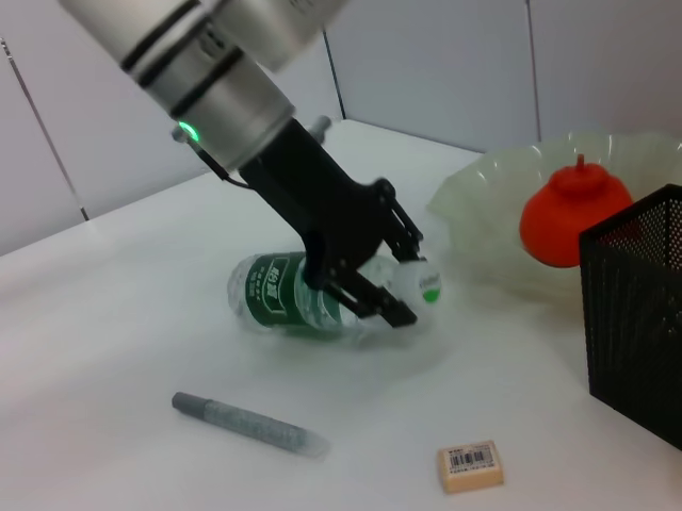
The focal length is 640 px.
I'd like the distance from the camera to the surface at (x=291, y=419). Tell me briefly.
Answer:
42.7cm from the camera.
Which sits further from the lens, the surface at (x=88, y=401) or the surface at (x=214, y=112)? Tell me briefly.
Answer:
Probably the surface at (x=88, y=401).
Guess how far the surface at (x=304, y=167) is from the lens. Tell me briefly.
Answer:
Maybe 37.5cm.
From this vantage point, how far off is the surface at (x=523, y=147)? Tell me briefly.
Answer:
Looks like 59.8cm.
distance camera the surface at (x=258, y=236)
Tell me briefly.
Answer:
Roughly 69.1cm.
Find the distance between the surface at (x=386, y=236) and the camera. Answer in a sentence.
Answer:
That's 41.9cm.
